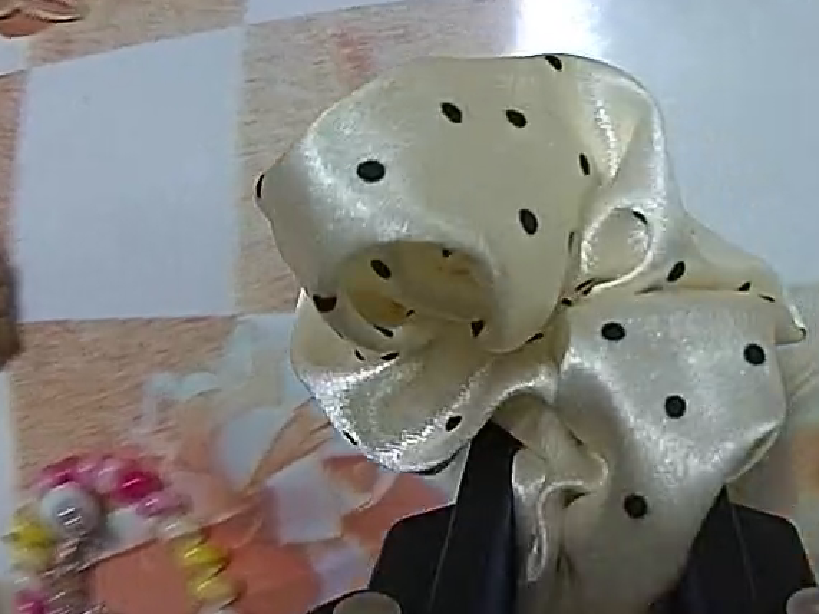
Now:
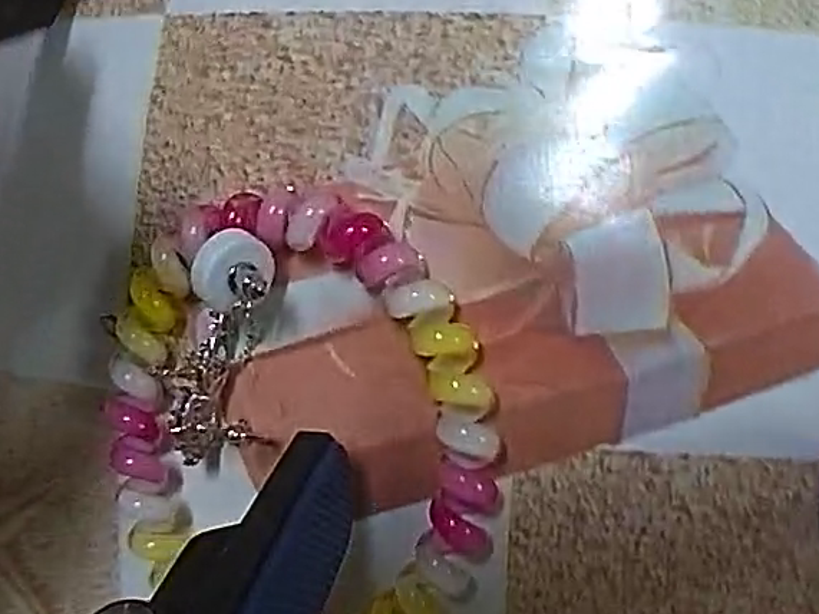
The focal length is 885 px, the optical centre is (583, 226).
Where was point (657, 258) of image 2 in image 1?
[327, 489]
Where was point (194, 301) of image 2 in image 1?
[58, 525]
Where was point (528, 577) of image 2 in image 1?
out of view
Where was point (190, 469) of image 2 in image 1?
out of view
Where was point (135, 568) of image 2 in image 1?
out of view
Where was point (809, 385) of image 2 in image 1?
hidden
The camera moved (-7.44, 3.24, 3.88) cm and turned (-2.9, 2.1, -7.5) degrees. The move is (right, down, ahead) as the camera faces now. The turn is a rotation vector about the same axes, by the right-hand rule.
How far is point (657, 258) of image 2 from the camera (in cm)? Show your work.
Match in image 1: (327, 489)
Lens distortion: too large to triangulate
Depth ~ 12.8 cm
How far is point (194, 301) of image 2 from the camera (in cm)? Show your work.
Match in image 1: (58, 525)
Lens distortion: too large to triangulate
Depth ~ 13.1 cm
